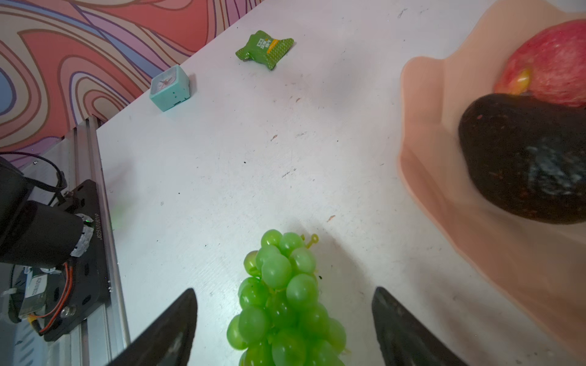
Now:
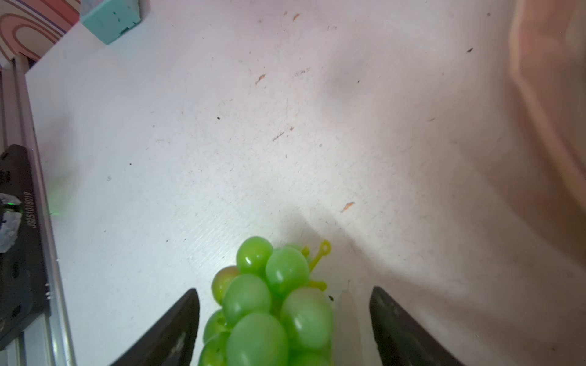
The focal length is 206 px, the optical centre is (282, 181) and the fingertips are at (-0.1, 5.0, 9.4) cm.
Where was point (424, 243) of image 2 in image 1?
[378, 239]
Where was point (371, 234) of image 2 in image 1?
[346, 235]
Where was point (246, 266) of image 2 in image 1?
[267, 244]
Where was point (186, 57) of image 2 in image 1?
[222, 122]
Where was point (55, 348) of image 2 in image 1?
[112, 330]
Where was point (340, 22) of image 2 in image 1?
[326, 104]
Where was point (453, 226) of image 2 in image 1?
[395, 228]
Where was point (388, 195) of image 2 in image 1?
[356, 210]
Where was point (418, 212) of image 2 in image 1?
[375, 220]
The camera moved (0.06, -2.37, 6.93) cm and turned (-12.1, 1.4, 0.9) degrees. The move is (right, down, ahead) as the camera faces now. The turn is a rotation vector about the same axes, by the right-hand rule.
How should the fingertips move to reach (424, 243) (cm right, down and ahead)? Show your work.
Match in image 1: (378, 239)
Lens distortion: small
Corrected for the turn = (378, 239) rotated by (12.1, -1.4, -0.9) degrees = (369, 192)
Disparity in x = 369 − 424 = -55 px
Pixels from centre = 369 − 282 = 87 px
Depth = (focal length × move right − pixels from centre × move ahead) / disparity = (206 × 0.06 − 87 × 6.93) / (-55) = (12.36 − 602.91) / (-55) = -590.55 / (-55) = 10.7 cm
Right of the camera ≈ 7.4 cm
Down from the camera ≈ 3.0 cm
From the fingertips = (right, down, depth) − fingertips = (7.4, 3.0, 10.7) − (-0.1, 5.0, 9.4) = (7.5, -2.0, 1.3) cm
Would closing now pinch that exact spot? no
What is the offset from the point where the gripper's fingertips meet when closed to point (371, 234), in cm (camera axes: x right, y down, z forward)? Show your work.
Match in image 1: (346, 235)
Lens distortion: small
Corrected for the turn = (346, 235) rotated by (12.1, -1.4, -0.9) degrees = (339, 189)
Disparity in y = 189 − 234 = -45 px
Pixels from centre = 189 − 181 = 8 px
Depth = (focal length × move down − pixels from centre × move ahead) / disparity = (206 × (-2.37) − 8 × 6.93) / (-45) = (-488.22 − 55.44) / (-45) = -543.66 / (-45) = 12.1 cm
Right of the camera ≈ 5.2 cm
Down from the camera ≈ 2.9 cm
From the fingertips = (right, down, depth) − fingertips = (5.2, 2.9, 12.1) − (-0.1, 5.0, 9.4) = (5.3, -2.1, 2.7) cm
Would closing now pinch that exact spot? no
